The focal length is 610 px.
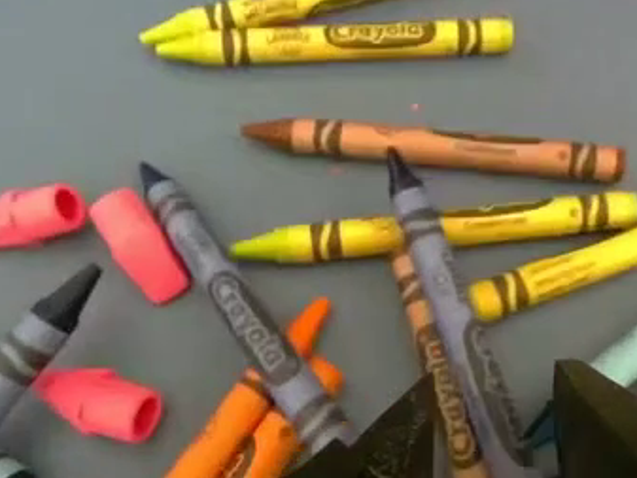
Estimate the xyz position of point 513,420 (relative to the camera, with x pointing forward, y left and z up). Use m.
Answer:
(0.109, -0.036, -0.034)

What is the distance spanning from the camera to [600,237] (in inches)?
5.27

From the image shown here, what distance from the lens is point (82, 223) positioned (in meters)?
0.144

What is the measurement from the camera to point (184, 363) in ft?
0.427

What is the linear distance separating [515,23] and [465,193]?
0.196ft

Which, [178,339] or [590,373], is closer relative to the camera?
[590,373]

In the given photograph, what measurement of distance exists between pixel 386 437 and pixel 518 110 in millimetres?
109

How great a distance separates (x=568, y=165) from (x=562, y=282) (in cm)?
3.1

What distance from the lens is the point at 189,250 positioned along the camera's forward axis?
0.440 feet

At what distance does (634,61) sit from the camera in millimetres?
159

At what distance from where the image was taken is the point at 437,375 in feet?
0.379

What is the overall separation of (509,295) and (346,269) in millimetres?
36

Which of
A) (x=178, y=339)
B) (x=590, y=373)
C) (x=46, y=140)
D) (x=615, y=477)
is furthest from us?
(x=46, y=140)

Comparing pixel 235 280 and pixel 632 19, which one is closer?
pixel 235 280

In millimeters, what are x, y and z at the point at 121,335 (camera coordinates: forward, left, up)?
(135, 40, -20)

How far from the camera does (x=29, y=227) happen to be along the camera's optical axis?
0.142m

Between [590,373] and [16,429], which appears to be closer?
[590,373]

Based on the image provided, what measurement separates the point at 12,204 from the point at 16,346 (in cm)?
3.9

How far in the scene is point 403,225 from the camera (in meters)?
0.127

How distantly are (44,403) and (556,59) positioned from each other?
0.484 feet

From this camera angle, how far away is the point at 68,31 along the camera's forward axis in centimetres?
18.0

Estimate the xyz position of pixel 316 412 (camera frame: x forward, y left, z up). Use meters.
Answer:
(0.108, 0.000, -0.031)

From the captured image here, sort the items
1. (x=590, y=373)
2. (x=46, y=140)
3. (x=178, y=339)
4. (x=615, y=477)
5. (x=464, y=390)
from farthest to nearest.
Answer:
(x=46, y=140) > (x=178, y=339) > (x=464, y=390) > (x=590, y=373) > (x=615, y=477)
